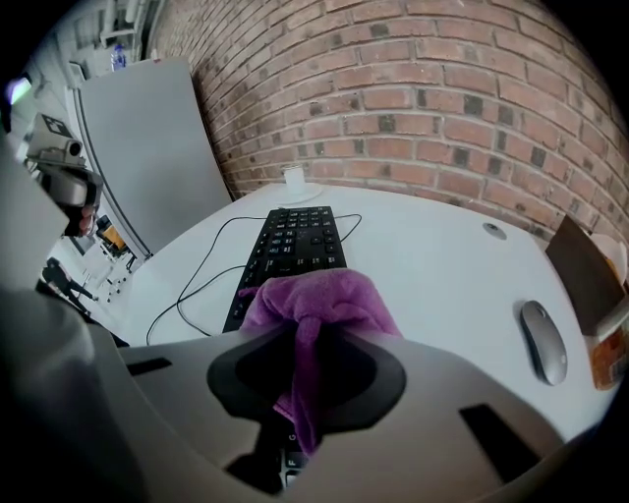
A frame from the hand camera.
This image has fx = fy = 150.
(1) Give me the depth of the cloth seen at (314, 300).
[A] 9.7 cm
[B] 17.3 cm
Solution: A
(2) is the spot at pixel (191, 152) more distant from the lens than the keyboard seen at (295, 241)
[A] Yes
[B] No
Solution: A
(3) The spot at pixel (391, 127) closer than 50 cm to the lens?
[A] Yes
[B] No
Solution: A
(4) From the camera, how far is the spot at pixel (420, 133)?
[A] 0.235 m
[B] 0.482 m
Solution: A
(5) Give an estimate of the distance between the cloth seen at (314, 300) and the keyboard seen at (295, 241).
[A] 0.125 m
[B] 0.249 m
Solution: A
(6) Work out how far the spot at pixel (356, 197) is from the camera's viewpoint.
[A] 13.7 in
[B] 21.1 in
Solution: A
